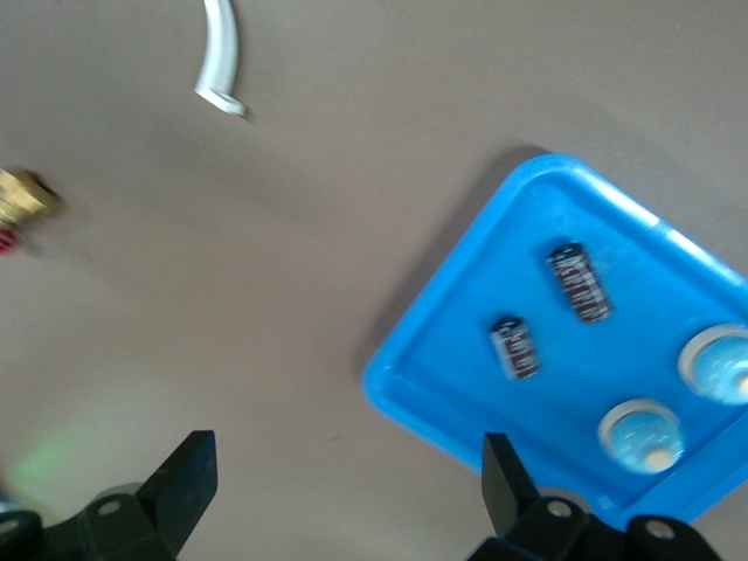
Prompt: my fingertips and the electrolytic capacitor near x=569, y=262, less than 40 cm apart? Reply YES or NO.
Response: YES

Prompt: 40 cm forward along the gripper axis — would that still leave it short of the white curved bracket? Reply YES or NO.
Response: NO

Prompt: From the hand camera, give the white curved bracket's vertical offset from the gripper centerline. Roughly is fine.
Response: 20 cm up

Prompt: How far to the side of the end effector does the white curved bracket lie? Roughly is fine.
Response: 11 cm to the left

